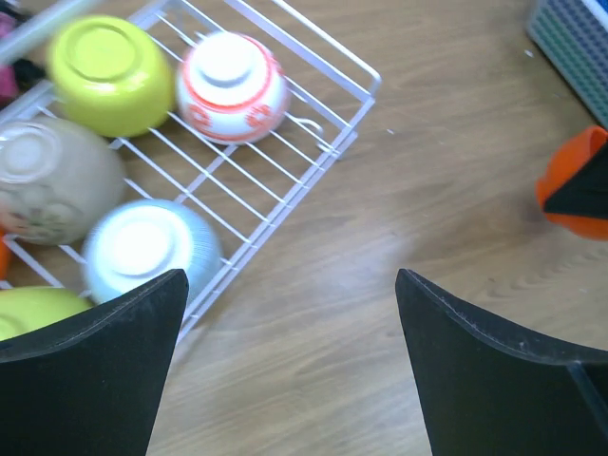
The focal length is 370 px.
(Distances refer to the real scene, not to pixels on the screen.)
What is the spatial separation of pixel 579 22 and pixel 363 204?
0.355 metres

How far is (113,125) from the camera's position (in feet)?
1.119

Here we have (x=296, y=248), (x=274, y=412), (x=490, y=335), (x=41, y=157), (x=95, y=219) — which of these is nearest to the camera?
(x=490, y=335)

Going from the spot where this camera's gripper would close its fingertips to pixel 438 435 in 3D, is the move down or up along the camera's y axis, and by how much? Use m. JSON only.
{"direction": "down", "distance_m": 0.039}

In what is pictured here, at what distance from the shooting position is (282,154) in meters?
0.425

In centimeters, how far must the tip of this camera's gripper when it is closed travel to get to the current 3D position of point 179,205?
20.2

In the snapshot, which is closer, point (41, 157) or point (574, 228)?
point (41, 157)

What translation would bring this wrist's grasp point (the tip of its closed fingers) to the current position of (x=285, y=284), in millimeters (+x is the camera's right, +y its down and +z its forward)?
(-15, 34, 230)

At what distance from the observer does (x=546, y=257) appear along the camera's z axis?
429 millimetres

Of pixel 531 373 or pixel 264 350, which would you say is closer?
pixel 531 373

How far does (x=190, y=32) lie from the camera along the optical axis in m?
0.463

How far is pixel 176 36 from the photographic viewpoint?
1.500 feet

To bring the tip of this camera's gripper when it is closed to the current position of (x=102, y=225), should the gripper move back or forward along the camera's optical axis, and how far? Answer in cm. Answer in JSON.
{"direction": "forward", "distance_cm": 13.0}

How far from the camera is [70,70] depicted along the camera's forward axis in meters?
0.312

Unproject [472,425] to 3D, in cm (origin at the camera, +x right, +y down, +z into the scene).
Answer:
(3.8, 4.4, 8.3)

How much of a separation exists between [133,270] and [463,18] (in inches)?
21.98

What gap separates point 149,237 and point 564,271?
44.4 cm

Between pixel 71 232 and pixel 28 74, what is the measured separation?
0.715ft

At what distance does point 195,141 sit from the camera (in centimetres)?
41.5

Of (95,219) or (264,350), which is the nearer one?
(95,219)

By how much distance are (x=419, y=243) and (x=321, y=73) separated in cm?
24.5

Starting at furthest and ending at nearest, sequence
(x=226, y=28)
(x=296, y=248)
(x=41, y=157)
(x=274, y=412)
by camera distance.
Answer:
1. (x=226, y=28)
2. (x=296, y=248)
3. (x=274, y=412)
4. (x=41, y=157)

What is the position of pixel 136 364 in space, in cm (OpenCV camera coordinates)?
(-4.9, 3.8, 10.7)

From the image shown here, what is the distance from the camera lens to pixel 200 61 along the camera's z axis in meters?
0.323

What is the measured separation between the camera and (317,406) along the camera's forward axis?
1.137 ft

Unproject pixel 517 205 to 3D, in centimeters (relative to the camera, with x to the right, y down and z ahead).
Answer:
(25.5, -3.2, 44.6)

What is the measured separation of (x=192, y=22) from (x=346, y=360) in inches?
17.53
